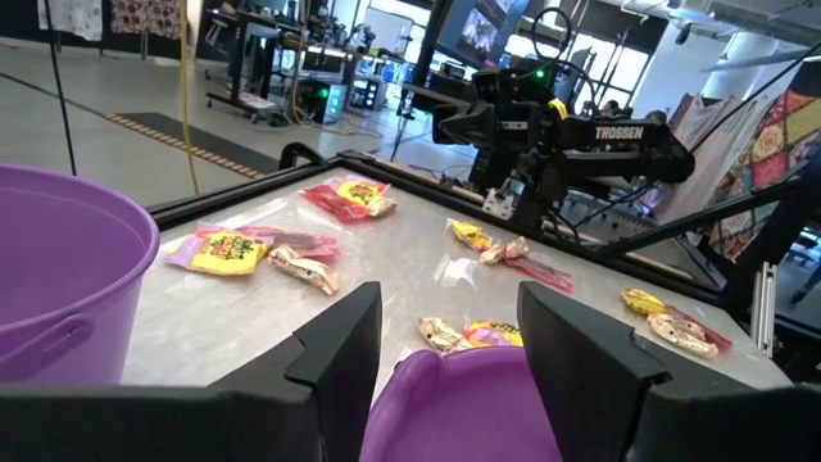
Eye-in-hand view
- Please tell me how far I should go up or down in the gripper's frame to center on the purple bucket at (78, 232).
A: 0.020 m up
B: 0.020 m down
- B
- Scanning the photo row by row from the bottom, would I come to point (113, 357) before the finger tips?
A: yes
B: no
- A
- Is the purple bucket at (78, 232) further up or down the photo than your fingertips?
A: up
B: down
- A
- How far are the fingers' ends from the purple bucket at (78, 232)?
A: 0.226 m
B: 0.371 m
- A
